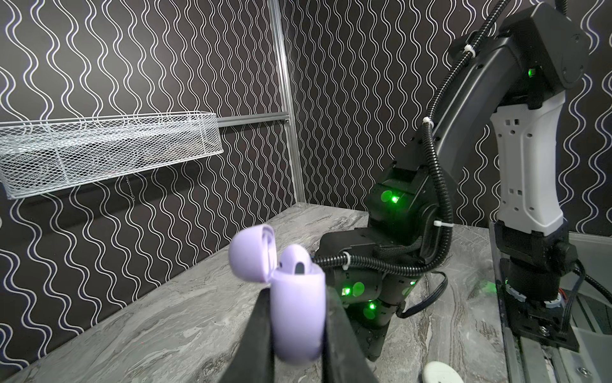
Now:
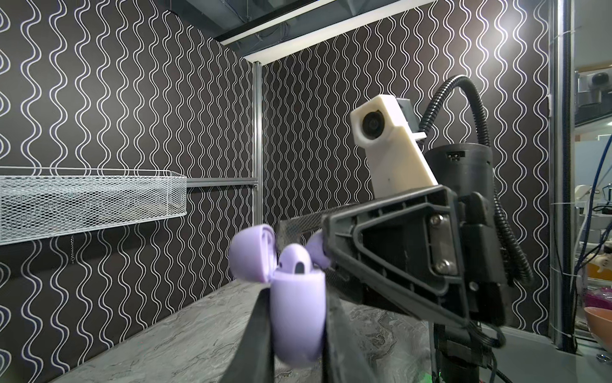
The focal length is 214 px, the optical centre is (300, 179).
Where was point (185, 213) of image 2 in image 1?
[222, 150]
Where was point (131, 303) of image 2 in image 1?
[194, 235]
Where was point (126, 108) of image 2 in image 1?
[142, 48]
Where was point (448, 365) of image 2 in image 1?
[518, 271]
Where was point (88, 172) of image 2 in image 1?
[126, 119]
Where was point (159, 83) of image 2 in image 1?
[167, 14]
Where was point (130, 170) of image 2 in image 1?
[163, 114]
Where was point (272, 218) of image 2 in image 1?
[308, 151]
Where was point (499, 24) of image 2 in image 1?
out of view
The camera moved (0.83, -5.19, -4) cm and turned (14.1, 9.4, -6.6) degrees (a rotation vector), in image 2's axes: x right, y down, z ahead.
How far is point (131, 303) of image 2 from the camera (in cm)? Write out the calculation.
Match in image 1: (194, 235)
Lens distortion: small, but non-square pixels can throw off triangulation
Depth by eye ~ 61.8 cm
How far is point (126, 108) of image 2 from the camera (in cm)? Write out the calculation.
Match in image 1: (142, 48)
Lens distortion: small, but non-square pixels can throw off triangulation
Depth by eye ~ 61.8 cm
